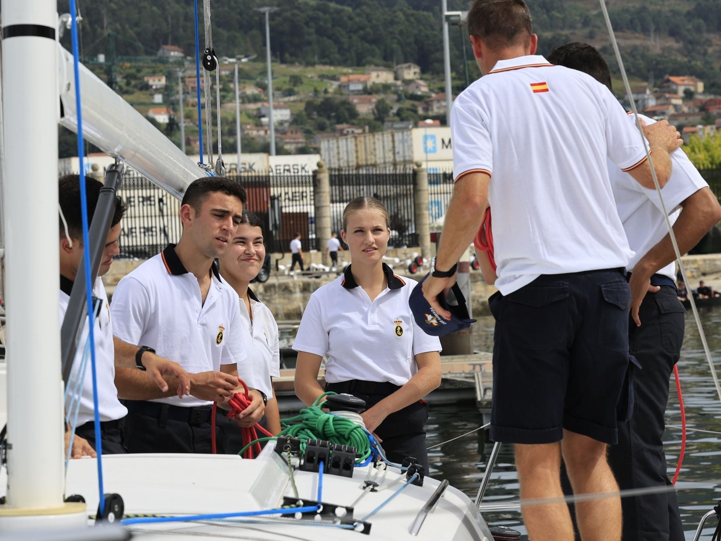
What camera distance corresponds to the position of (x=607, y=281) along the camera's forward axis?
3.04 metres

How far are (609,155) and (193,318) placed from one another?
1792 millimetres

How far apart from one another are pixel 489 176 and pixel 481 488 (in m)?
1.50

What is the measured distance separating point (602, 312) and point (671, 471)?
5165mm

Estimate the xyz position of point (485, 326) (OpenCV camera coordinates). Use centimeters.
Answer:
(290, 130, 2318)

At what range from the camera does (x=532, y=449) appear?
298 centimetres

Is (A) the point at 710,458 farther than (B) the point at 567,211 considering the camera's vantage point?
Yes

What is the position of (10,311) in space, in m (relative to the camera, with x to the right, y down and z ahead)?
(-0.64, 0.08, 1.83)

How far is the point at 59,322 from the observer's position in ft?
6.18

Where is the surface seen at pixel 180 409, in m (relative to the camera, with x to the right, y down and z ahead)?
(-0.74, 0.57, 4.09)

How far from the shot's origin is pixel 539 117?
10.1 ft

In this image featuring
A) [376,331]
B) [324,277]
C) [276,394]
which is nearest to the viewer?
[376,331]

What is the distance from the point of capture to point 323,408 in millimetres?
3686

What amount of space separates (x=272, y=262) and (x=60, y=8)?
10113mm

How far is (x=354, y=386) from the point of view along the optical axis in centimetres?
449

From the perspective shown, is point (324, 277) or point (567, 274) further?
point (324, 277)

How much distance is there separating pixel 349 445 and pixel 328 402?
0.40m

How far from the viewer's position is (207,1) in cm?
492

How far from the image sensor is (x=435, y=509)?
2723 millimetres

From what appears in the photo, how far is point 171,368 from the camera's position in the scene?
11.8 ft

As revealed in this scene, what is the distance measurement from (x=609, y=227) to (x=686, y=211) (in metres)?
0.63

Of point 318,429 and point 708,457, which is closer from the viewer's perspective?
point 318,429

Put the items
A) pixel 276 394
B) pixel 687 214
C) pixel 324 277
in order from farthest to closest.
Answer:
pixel 324 277 → pixel 276 394 → pixel 687 214
